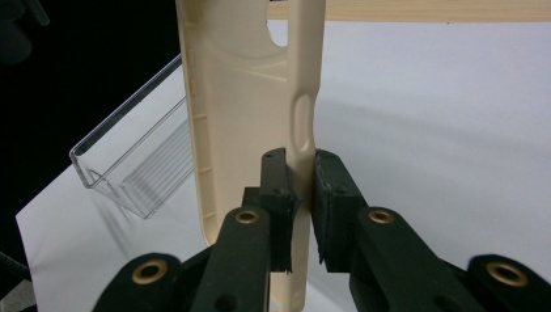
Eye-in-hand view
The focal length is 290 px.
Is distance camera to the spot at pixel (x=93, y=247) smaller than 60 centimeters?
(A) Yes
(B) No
A

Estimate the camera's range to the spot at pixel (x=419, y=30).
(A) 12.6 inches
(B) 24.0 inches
A

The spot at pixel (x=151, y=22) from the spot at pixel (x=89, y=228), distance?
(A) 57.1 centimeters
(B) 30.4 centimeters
A

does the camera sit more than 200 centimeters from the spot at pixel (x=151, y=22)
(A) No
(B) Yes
A

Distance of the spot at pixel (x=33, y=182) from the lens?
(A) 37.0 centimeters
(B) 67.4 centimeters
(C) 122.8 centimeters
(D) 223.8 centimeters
B

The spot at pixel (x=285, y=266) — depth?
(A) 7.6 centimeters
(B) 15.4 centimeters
A

